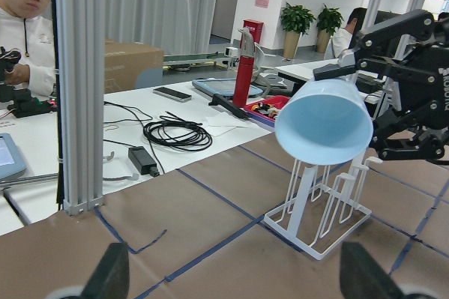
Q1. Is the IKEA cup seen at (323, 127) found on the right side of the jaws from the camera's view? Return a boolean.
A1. True

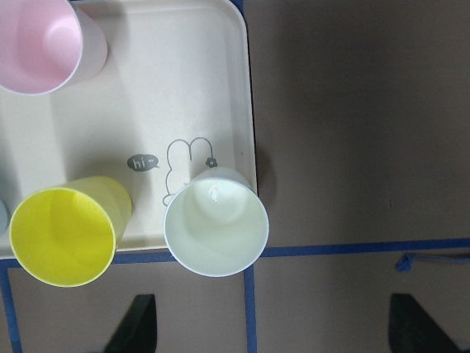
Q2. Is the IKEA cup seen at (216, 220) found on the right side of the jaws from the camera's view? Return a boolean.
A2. False

